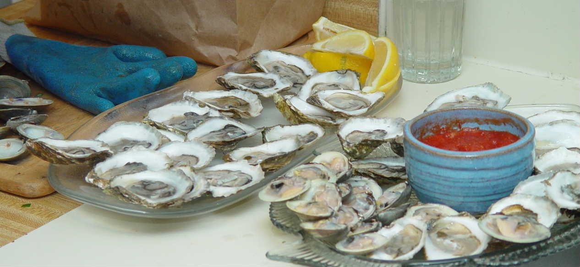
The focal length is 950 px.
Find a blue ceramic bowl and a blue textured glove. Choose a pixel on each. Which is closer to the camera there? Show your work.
Blue ceramic bowl: at (467, 166), depth ~ 81.9 cm
Blue textured glove: at (95, 70), depth ~ 120.7 cm
Depths: 81.9 < 120.7
Closer to the camera: blue ceramic bowl
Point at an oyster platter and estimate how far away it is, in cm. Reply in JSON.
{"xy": [210, 135], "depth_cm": 102.9}
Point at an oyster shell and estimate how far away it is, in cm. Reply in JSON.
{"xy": [128, 166], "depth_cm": 94.6}
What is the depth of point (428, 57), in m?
1.216
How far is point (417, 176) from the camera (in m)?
0.851
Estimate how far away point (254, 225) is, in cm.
90.3
